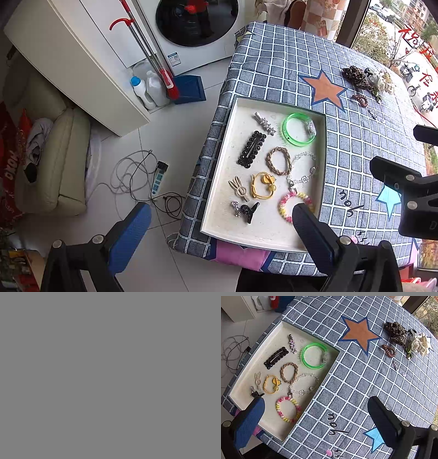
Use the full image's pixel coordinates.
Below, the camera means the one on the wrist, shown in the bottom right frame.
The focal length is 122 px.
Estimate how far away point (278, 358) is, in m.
0.355
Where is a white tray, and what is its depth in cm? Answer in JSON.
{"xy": [277, 330], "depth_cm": 37.9}
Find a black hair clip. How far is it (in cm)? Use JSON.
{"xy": [276, 357], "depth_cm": 35.4}
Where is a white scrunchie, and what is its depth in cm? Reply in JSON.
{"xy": [420, 343], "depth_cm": 32.2}
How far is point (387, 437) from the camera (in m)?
0.066
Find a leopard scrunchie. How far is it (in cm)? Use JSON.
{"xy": [396, 333], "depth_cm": 35.7}
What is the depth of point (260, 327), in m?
1.072
